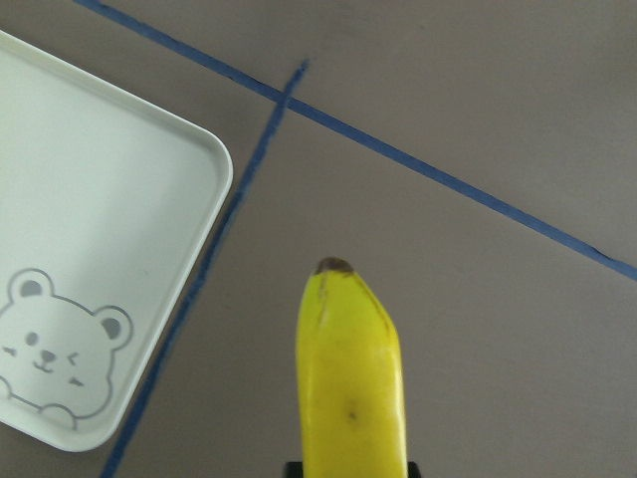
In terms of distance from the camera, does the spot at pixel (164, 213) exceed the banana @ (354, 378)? Yes
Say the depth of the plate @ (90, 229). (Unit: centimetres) 36.7 cm
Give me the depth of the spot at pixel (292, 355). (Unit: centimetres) 37.4 cm
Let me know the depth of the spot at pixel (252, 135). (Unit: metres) 0.381 m
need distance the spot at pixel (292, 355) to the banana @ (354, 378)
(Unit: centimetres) 25.4 cm
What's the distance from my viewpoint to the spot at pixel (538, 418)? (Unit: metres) 0.384 m
